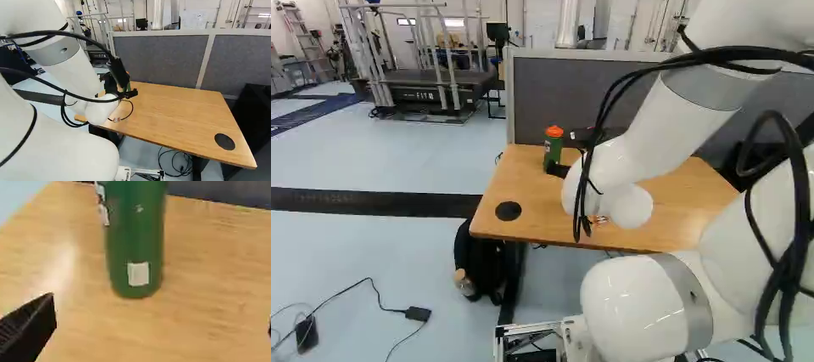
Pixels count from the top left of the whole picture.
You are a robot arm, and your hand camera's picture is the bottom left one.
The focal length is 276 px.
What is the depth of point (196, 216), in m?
0.510
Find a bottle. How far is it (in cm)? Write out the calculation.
Pixel: (136, 225)
Endpoints: (99, 205), (164, 205)
Apparent size = 164 - 99 = 65 px
Real size ~ 6.6 cm
Depth = focal length * real size / apparent size = 276 * 6.6 / 65 = 28.0 cm
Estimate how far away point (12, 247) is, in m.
0.433
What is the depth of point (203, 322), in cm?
34.4
